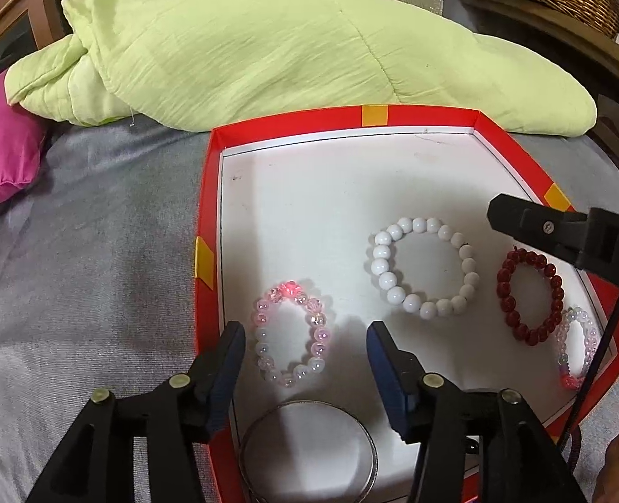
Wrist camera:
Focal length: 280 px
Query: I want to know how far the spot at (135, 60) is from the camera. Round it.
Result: ~17 cm
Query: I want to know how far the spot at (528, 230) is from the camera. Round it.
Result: ~10 cm
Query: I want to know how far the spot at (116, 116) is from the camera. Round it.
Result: ~23 cm
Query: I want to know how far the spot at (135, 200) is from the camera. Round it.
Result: ~21 cm
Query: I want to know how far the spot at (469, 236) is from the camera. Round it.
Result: ~17 cm
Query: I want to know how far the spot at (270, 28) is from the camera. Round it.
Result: ~19 cm
